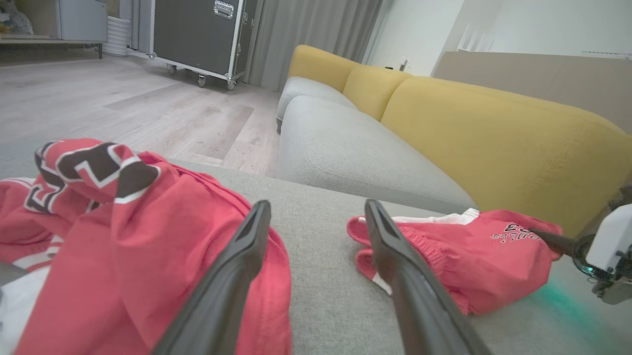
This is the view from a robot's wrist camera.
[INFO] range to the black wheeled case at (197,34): 2046 mm
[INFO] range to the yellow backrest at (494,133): 770 mm
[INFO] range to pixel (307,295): 197 mm
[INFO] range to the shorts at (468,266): 208 mm
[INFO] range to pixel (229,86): 2437 mm
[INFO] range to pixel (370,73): 1972 mm
